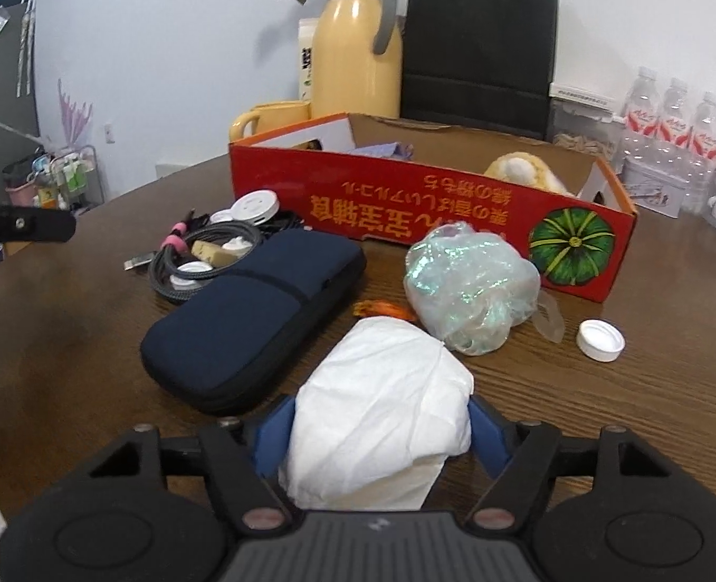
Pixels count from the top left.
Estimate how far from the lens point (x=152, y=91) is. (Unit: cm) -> 109.6cm
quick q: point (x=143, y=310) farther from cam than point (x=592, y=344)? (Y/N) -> Y
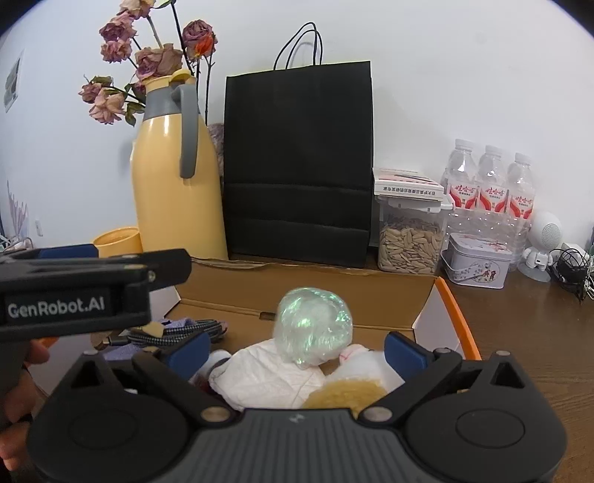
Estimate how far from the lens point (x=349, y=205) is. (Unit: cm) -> 41.3cm
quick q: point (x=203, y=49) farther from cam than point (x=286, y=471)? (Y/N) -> Y
